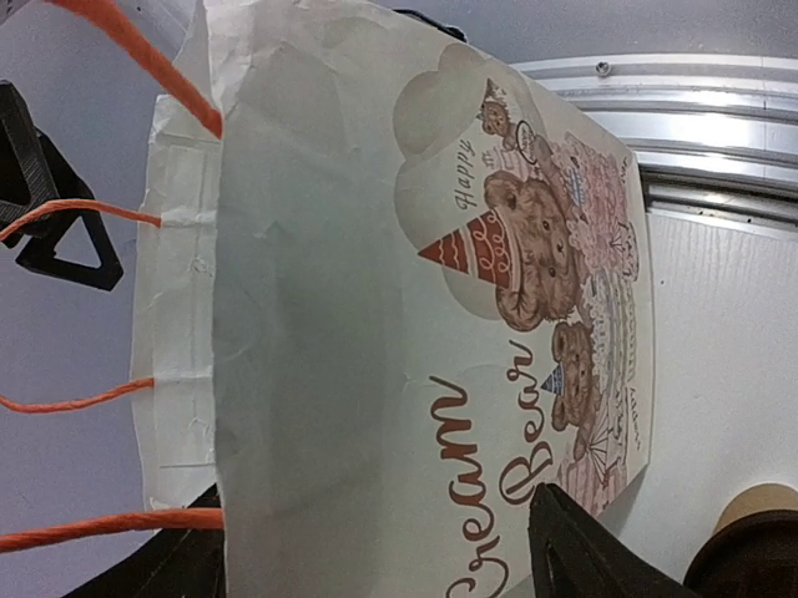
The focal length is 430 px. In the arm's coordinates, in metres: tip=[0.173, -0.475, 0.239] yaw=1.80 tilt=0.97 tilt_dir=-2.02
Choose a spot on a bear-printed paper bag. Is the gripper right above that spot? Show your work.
Bear-printed paper bag: at (433, 292)
Where the gripper would land: (386, 511)
Error right in the picture ≈ -0.007 m (measured parallel to the ground, though from here the point appears right of the landing spot)
Error up in the picture ≈ 0.055 m
Picture right, in the arm's axes = (cos(yaw), sin(yaw)) = (cos(1.80), sin(1.80)) = (-0.227, 0.974)
Picture up, in the arm's axes = (-sin(yaw), cos(yaw)) = (-0.974, -0.227)
Move = error right × picture right + error up × picture up = -0.007 × (-0.227, 0.974) + 0.055 × (-0.974, -0.227) = (-0.052, -0.019) m
New position = tip + move = (0.173, -0.475) + (-0.052, -0.019) = (0.121, -0.494) m
Distance to move = √((-0.052)² + (-0.019)²) = 0.055 m
Lined up (within 0.02 m)? 0.055 ≥ 0.02, so no
